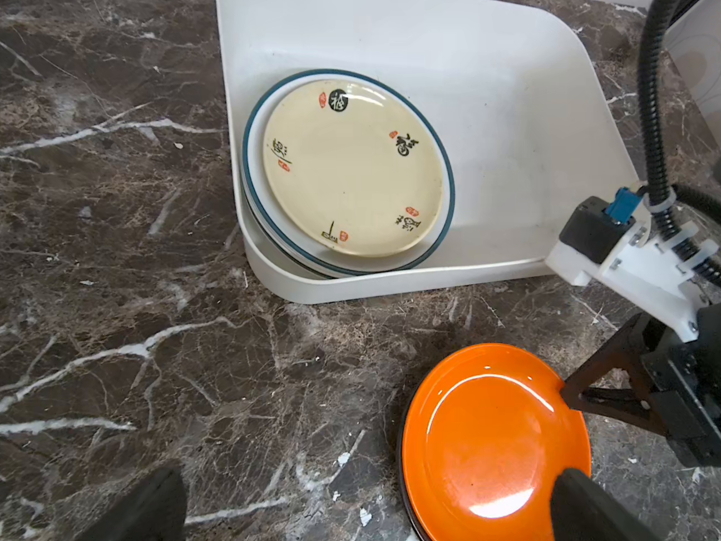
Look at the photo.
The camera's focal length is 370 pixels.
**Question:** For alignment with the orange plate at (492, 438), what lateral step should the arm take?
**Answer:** right by 10.3 cm

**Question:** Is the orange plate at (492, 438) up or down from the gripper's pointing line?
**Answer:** down

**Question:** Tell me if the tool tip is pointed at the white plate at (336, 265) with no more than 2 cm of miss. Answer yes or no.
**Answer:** no

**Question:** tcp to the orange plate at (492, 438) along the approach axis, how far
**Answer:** ~15.2 cm

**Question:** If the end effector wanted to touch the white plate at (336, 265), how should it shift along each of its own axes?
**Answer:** left by 1.9 cm, down by 2.7 cm, forward by 18.6 cm

